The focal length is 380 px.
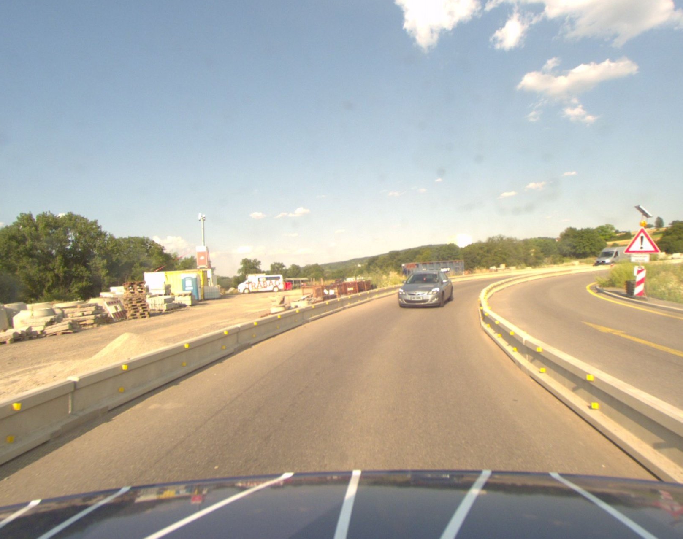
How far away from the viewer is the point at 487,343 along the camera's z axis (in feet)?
27.0

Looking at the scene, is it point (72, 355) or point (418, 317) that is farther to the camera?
point (418, 317)

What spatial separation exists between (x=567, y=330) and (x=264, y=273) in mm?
41834

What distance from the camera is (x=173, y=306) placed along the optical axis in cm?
2416

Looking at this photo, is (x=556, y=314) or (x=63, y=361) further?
(x=556, y=314)

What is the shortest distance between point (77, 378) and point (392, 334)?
6.64 metres

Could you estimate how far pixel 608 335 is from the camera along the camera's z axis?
8557 millimetres

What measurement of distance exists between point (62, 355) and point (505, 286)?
22812mm

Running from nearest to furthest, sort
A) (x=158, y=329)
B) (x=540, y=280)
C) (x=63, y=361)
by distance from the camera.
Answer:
(x=63, y=361) → (x=158, y=329) → (x=540, y=280)

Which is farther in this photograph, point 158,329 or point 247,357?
point 158,329

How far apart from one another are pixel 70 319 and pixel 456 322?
575 inches

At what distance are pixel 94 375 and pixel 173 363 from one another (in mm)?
1407

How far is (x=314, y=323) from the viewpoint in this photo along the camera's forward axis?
12473mm

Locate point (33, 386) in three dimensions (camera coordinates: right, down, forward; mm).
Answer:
(-4656, 1783, 5988)

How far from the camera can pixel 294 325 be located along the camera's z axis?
11063mm

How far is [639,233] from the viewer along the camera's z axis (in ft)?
48.7

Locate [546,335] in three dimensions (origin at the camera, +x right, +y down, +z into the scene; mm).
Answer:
(4847, 1569, 8851)

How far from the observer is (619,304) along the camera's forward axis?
1402cm

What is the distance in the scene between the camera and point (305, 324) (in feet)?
38.7

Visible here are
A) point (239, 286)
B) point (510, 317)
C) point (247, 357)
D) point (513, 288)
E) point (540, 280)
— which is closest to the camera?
point (247, 357)

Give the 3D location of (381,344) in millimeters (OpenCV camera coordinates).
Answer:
(919, 1699, 8567)

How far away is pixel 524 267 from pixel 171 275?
3784cm

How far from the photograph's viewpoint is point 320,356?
7644 mm
